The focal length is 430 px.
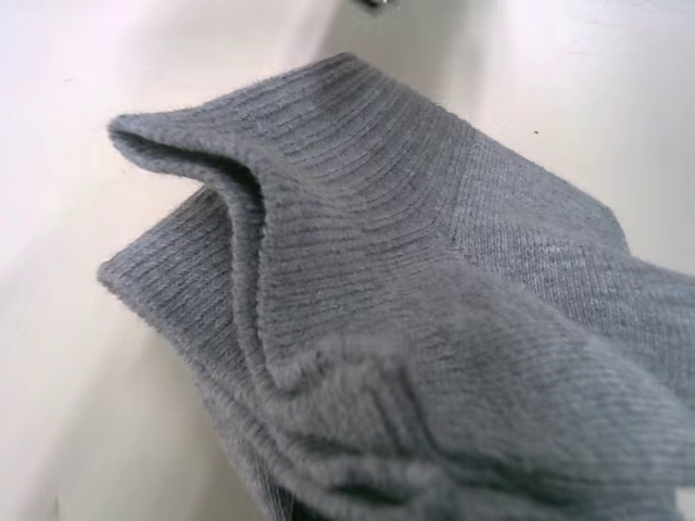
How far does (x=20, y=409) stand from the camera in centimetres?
9.3

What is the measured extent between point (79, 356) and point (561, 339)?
0.357ft

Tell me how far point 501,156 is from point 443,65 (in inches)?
1.81

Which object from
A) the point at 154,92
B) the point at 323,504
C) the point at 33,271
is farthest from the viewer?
the point at 154,92

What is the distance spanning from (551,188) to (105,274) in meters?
0.120

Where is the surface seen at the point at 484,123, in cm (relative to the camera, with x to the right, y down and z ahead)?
(4.3, -4.4, 13.8)

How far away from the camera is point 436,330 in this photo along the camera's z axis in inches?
3.75

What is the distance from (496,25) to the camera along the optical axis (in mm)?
167

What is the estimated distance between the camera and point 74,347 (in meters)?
0.100

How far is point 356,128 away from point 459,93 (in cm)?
4.8

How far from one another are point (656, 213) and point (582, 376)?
2.43 inches

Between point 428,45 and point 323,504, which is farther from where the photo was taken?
point 428,45

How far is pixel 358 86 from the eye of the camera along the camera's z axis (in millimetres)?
127

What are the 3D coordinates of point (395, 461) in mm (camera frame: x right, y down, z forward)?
(9, 38, 81)

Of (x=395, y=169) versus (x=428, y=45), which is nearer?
(x=395, y=169)

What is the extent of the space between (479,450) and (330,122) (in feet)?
0.287

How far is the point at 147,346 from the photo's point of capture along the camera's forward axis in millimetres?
98

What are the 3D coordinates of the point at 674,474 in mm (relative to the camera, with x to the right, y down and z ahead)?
(65, 43, 86)

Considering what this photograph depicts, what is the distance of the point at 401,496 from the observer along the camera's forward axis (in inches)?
3.03

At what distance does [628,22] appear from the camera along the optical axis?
0.169 meters

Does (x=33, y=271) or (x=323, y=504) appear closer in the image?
(x=323, y=504)

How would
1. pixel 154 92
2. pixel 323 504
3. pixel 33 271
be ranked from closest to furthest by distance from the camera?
pixel 323 504, pixel 33 271, pixel 154 92

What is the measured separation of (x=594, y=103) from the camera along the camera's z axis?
0.478 ft
